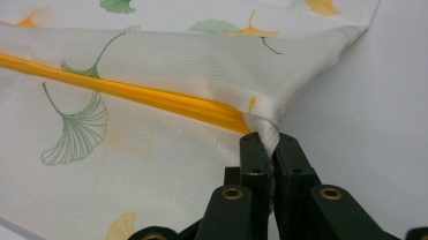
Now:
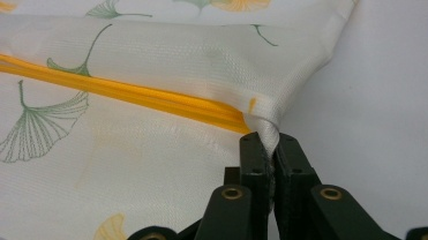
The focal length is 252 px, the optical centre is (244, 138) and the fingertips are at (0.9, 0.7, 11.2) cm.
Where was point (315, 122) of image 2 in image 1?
[323, 142]
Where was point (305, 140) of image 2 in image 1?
[312, 155]
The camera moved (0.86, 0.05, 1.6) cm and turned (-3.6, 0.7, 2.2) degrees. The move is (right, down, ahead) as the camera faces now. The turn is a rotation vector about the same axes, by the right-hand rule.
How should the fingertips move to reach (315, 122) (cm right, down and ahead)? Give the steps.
Match in image 1: (323, 142)
Lens distortion: small
Corrected for the turn = (323, 142) rotated by (3.6, -0.7, -2.2) degrees = (320, 123)
Parallax in x = 320 - 315 = 5 px, too small to triangulate
Depth: about 16.7 cm
Right of the camera = (x - centre x) * depth / focal length = (315 - 244) * 16.7 / 252 = 4.7 cm
Down from the camera = (y - centre y) * depth / focal length = (122 - 138) * 16.7 / 252 = -1.1 cm
Offset = (right, down, depth) - fingertips = (4.7, -1.1, 16.7) - (0.9, 0.7, 11.2) = (3.8, -1.8, 5.5) cm
Would the fingertips close on that exact spot? no
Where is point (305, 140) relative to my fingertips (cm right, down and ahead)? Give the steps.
Match in image 1: (312, 155)
Lens distortion: small
Corrected for the turn = (312, 155) rotated by (3.6, -0.7, -2.2) degrees = (309, 137)
Parallax in x = 309 - 305 = 4 px, too small to triangulate
Depth: about 16.0 cm
Right of the camera = (x - centre x) * depth / focal length = (305 - 244) * 16.0 / 252 = 3.9 cm
Down from the camera = (y - centre y) * depth / focal length = (140 - 138) * 16.0 / 252 = 0.1 cm
Offset = (right, down, depth) - fingertips = (3.9, 0.1, 16.0) - (0.9, 0.7, 11.2) = (3.0, -0.6, 4.8) cm
Would the fingertips close on that exact spot? no
